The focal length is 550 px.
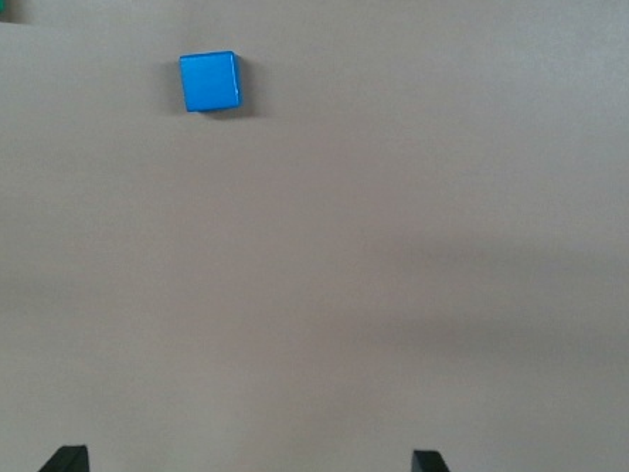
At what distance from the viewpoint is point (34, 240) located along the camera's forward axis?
1.898 ft

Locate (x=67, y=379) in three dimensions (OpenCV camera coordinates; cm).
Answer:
(-29.0, 16.8, 62.2)

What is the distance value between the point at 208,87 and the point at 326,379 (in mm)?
352

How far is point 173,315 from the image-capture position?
23.99 inches

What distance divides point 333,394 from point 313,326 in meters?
0.09

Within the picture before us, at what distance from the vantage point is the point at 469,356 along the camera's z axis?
644 millimetres

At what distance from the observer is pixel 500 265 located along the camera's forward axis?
2.022 ft

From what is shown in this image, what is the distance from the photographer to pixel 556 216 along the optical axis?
605 mm

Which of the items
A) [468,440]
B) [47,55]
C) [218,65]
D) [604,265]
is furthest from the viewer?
[468,440]

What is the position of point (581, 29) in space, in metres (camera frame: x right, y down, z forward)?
(0.263, -0.203, 0.557)

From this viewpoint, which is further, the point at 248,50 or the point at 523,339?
the point at 523,339

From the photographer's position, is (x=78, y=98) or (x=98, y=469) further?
(x=98, y=469)

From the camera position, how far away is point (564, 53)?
562mm

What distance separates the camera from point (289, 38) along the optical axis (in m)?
0.54

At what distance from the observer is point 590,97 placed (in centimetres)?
57.5

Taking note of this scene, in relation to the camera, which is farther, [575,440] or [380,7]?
[575,440]

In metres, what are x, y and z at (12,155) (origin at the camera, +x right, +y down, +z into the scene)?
(-0.312, -0.083, 0.554)

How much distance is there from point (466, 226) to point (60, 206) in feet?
1.43

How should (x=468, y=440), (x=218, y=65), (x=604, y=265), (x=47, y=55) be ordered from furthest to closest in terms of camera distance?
(x=468, y=440), (x=604, y=265), (x=47, y=55), (x=218, y=65)

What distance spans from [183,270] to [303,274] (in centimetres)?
13.2

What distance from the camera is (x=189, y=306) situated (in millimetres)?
608

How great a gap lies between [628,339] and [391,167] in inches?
13.91

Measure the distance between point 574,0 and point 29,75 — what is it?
1.768 feet
